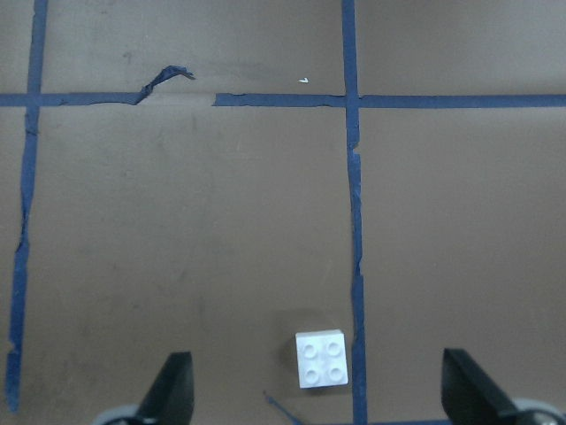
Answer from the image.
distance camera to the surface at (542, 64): 32 cm.
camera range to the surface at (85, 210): 29 cm.
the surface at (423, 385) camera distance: 29 cm.
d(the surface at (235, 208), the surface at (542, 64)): 27 cm.
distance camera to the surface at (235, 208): 30 cm.
